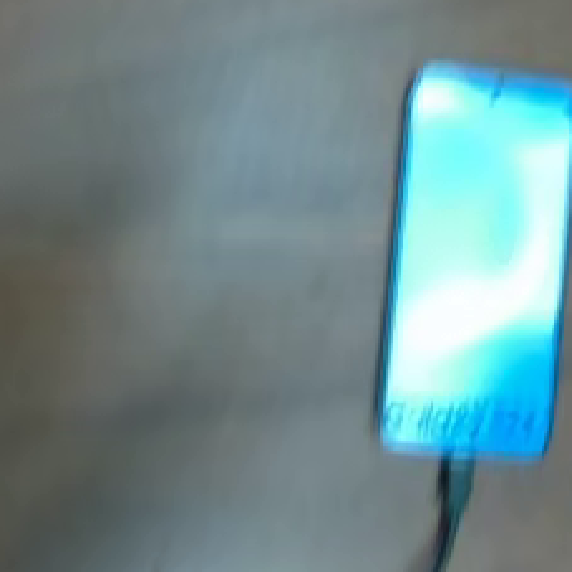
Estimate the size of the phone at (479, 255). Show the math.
Real size ≈ 16.3 cm
Opposite edges: (462, 451), (496, 72)
Size in the image = √((496 − 462)² + (451 − 72)²) = 381 px
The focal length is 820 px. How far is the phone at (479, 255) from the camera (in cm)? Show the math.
Distance = focal length × real size / size in the image = 820 × 16.3 / 381 = 35.1 cm
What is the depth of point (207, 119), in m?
0.35
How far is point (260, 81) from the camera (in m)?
0.35
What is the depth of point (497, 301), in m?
0.35
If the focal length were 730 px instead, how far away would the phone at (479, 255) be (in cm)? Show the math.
Distance = focal length × real size / size in the image = 730 × 16.3 / 381 = 31.2 cm
